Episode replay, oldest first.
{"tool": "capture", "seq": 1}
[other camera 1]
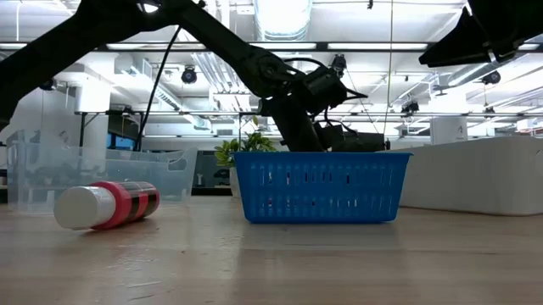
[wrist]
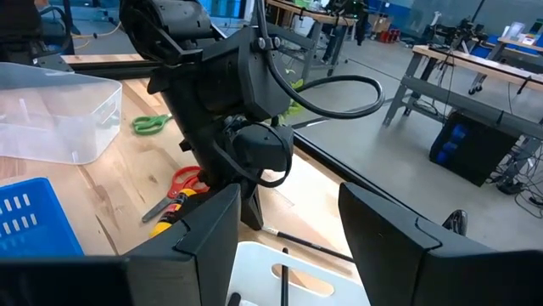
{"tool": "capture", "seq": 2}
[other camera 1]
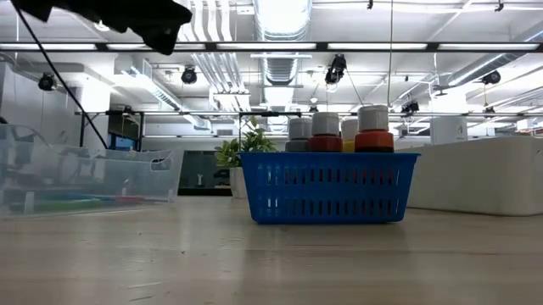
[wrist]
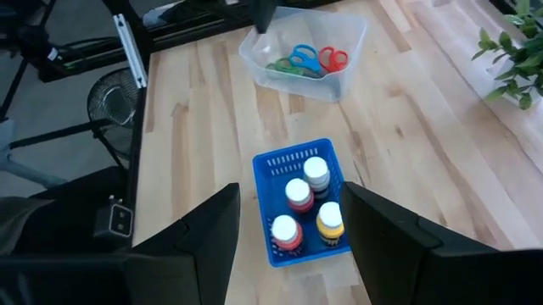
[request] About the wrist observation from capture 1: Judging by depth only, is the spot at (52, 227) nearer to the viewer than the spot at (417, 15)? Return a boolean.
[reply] true
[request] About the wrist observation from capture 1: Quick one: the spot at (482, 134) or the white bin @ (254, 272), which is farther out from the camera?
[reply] the spot at (482, 134)
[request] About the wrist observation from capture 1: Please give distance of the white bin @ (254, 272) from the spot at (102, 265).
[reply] 0.24 meters
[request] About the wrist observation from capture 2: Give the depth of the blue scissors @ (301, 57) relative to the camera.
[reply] 0.54 meters
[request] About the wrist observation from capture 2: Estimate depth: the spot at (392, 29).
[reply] 0.55 meters
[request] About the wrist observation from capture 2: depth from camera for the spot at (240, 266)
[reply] 0.38 meters
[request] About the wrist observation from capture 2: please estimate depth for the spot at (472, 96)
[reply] 0.44 meters
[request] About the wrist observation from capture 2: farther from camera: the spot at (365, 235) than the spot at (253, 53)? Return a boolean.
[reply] false
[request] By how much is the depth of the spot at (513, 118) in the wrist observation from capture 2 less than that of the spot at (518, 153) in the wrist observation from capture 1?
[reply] 1.86 meters
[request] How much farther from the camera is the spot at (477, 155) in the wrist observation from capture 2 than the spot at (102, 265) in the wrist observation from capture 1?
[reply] 0.36 meters
